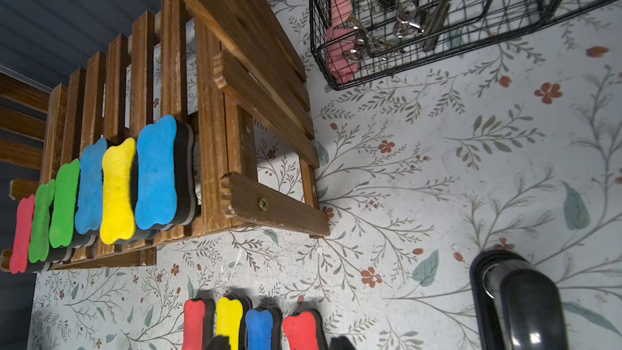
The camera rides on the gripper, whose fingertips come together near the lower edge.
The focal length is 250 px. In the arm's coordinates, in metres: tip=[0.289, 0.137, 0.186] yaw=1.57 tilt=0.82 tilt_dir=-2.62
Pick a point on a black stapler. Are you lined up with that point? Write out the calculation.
Black stapler: at (525, 335)
Spot straight below the gripper: (366, 298)
Error right in the picture ≈ 0.103 m
Error up in the picture ≈ -0.009 m
Picture right, in the arm's axes = (cos(yaw), sin(yaw)) = (cos(1.57), sin(1.57)) = (0.001, 1.000)
Picture up, in the arm's axes = (-sin(yaw), cos(yaw)) = (-1.000, 0.001)
Move = error right × picture right + error up × picture up = 0.103 × (0.001, 1.000) + (-0.009) × (-1.000, 0.001) = (0.009, 0.103) m
New position = tip + move = (0.289, 0.137) + (0.009, 0.103) = (0.298, 0.240) m
Distance to move = √(0.009² + 0.103²) = 0.103 m
Lined up (within 0.02 m)? 0.103 ≥ 0.02, so no
